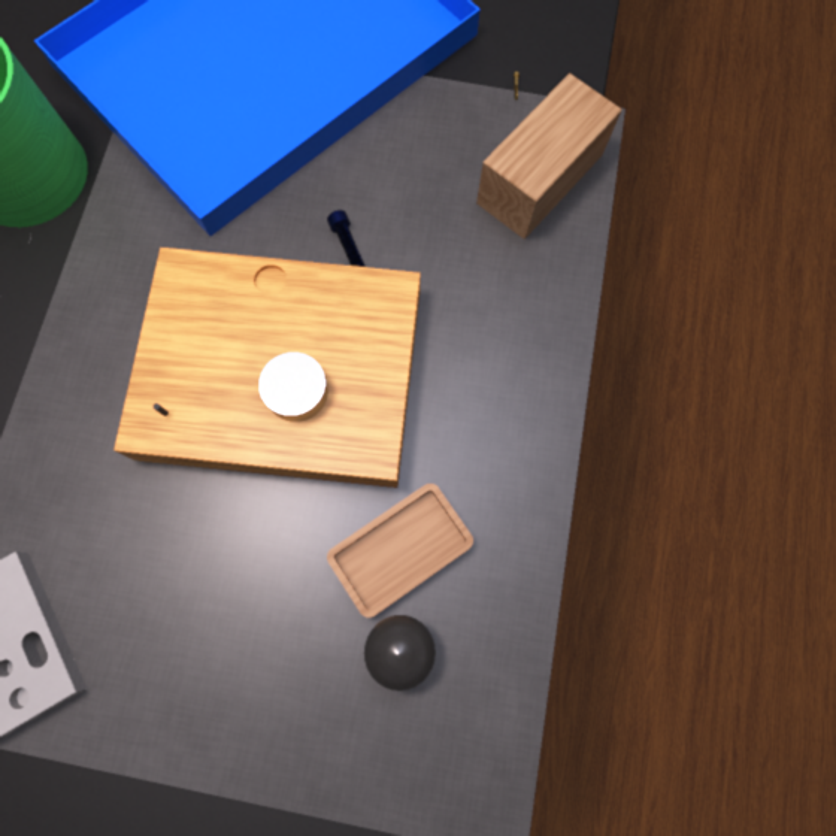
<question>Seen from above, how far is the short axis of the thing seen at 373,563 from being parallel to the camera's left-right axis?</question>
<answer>54 deg</answer>
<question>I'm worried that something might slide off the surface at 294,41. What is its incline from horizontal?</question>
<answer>0 deg</answer>
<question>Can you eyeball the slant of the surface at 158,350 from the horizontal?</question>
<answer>0 deg</answer>
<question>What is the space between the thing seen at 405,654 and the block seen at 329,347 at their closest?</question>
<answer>0.08 m</answer>
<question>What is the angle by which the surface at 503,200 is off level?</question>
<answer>90 deg</answer>
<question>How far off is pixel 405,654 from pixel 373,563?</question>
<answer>0.07 m</answer>
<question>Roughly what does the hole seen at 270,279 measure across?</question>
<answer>0.02 m</answer>
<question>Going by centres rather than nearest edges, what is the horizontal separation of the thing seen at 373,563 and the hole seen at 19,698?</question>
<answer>0.24 m</answer>
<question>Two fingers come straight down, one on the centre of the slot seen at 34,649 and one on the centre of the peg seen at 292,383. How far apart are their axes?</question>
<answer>0.22 m</answer>
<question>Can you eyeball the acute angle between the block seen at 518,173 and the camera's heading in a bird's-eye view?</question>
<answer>40 deg</answer>
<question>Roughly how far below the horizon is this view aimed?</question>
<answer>75 deg</answer>
